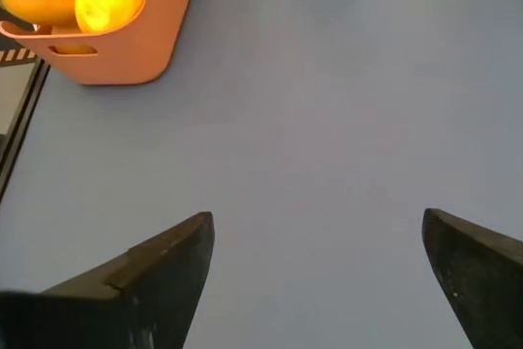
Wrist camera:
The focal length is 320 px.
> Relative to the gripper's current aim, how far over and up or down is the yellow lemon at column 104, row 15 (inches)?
Left: 6.5 inches / up: 3.5 inches
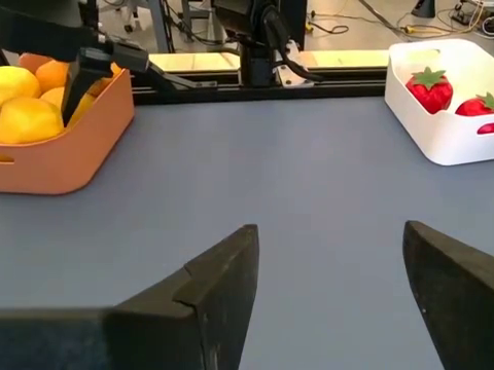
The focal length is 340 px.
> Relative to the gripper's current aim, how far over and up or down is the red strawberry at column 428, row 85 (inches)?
Right: 6.6 inches / up: 0.9 inches
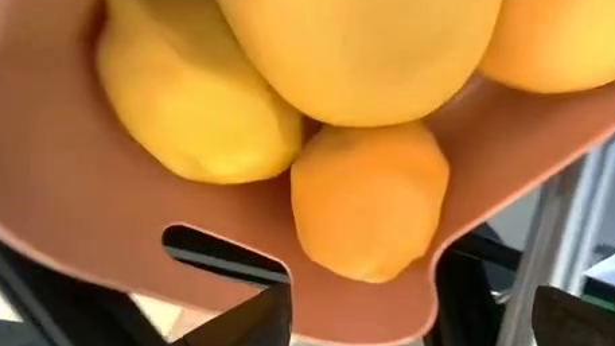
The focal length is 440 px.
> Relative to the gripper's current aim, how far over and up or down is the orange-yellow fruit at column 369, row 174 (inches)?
Left: 0.3 inches / up: 1.1 inches
